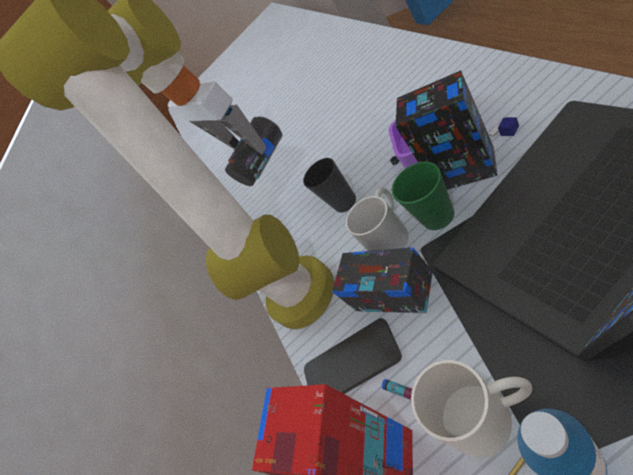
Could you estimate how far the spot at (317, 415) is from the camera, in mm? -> 368
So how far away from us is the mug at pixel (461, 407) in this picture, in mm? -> 485
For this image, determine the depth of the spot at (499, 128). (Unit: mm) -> 659
